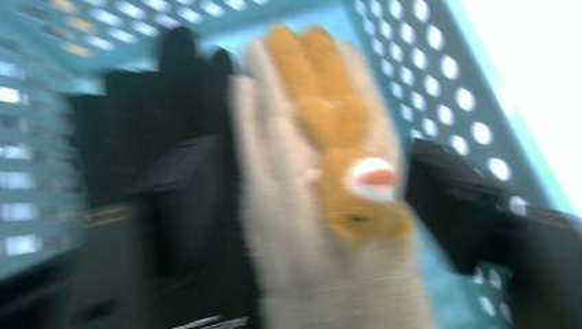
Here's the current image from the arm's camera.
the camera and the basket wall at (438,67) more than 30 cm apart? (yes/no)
no
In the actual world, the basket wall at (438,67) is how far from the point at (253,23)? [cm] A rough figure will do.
13 cm
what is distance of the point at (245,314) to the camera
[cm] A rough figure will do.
14 cm
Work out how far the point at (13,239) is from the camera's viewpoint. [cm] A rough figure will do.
13 cm
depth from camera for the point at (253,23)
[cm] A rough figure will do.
20 cm
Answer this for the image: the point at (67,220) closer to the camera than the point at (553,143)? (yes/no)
yes
